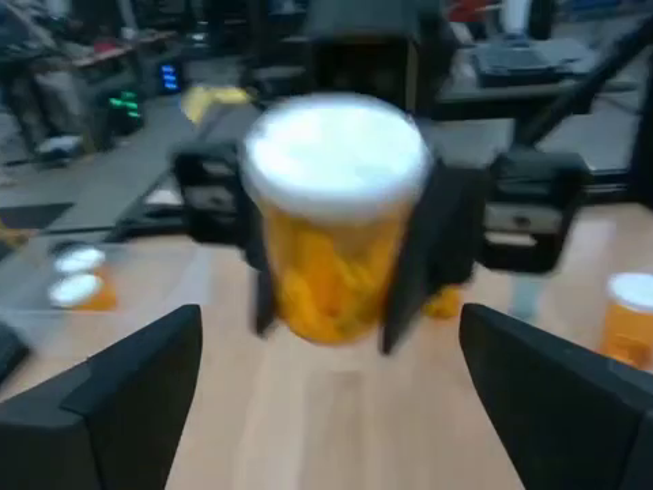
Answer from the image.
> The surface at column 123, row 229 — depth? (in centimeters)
63.8
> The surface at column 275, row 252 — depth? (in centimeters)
12.5
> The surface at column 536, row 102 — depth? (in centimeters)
88.2
